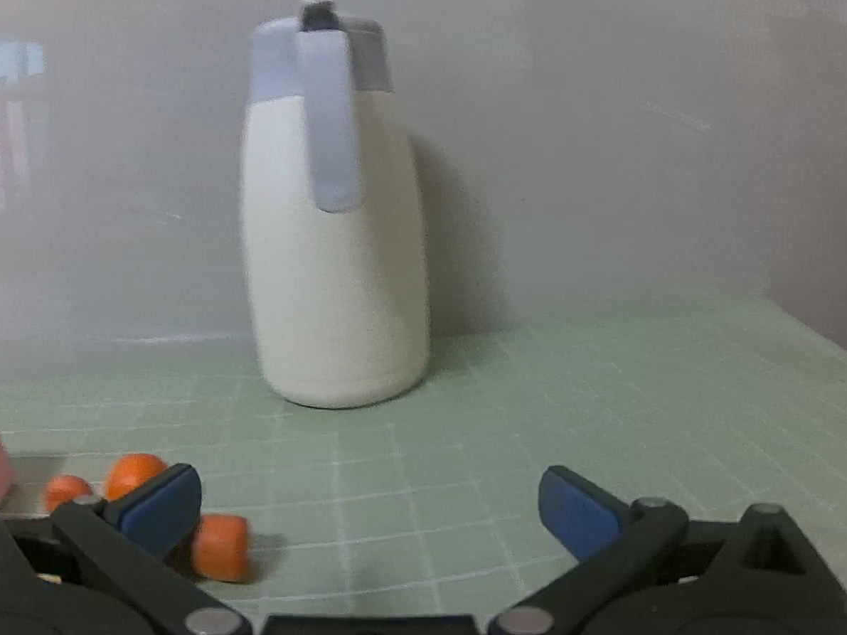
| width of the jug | 12 cm |
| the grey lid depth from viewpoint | 30 cm |
